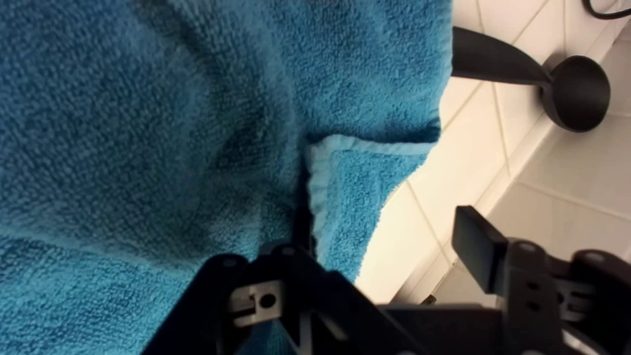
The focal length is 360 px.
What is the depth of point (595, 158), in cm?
34.2
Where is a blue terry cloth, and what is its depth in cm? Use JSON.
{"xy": [174, 99], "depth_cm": 11.7}
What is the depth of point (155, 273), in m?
0.155
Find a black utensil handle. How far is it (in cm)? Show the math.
Position in the image: (487, 59)
Edges: (498, 81), (503, 42)
Apparent size = √((503 - 498)² + (81 - 42)²) = 39 px
Real size ≈ 2.4 cm
Depth = focal length × real size / apparent size = 360 × 2.4 / 39 = 22.2 cm
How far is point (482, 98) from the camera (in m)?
0.282
